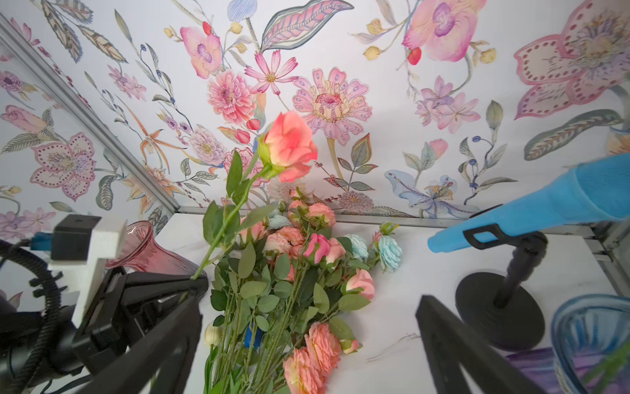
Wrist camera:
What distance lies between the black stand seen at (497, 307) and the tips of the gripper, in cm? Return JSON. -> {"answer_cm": 42.1}
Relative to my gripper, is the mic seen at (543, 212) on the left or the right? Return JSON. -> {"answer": "right"}
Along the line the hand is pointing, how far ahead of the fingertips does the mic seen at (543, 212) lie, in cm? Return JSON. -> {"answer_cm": 12.1}
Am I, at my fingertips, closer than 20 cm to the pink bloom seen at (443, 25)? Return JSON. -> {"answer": false}
